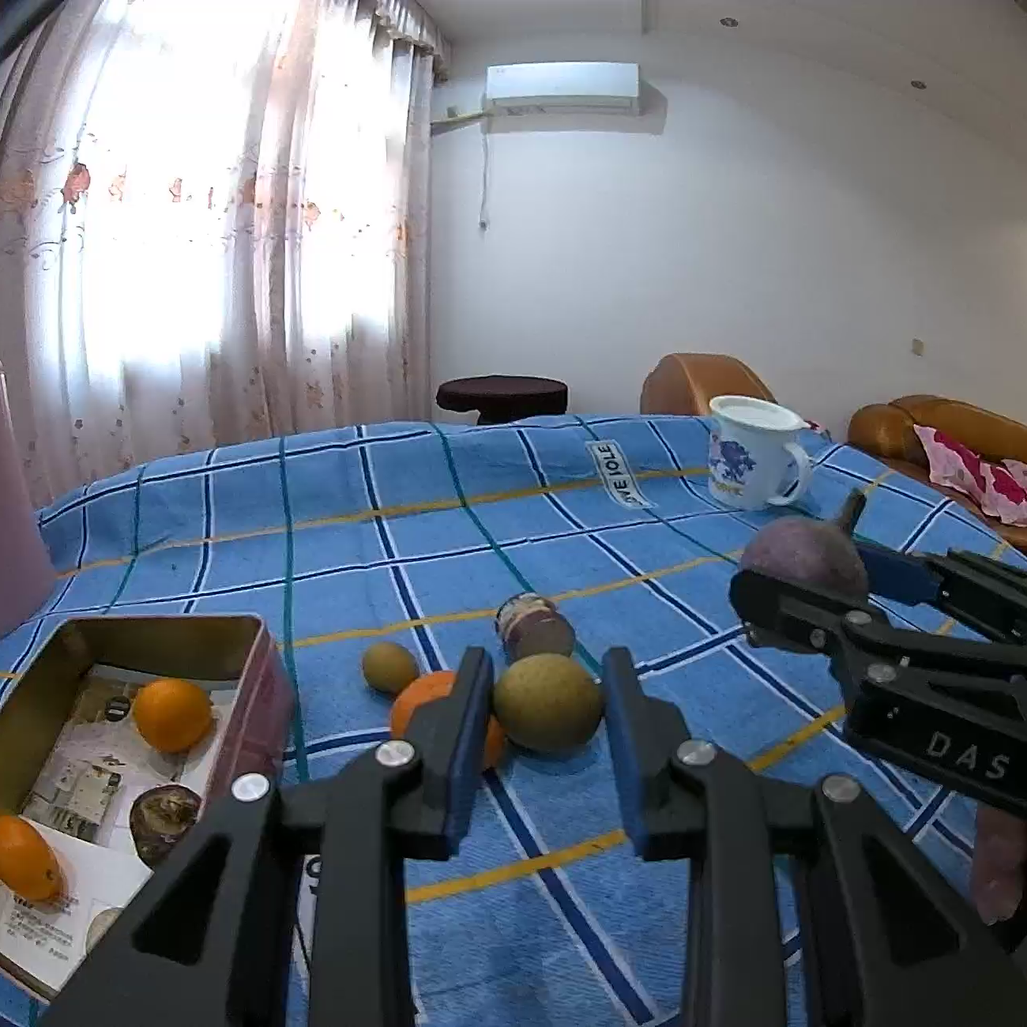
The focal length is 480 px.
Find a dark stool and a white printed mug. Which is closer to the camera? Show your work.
Dark stool: at (501, 397), depth ≈ 202.5 cm
White printed mug: at (755, 451), depth ≈ 42.3 cm
Comparison: 42.3 < 202.5
Answer: white printed mug
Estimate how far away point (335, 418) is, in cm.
171.3
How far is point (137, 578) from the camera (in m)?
0.287
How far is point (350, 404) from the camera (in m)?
1.911
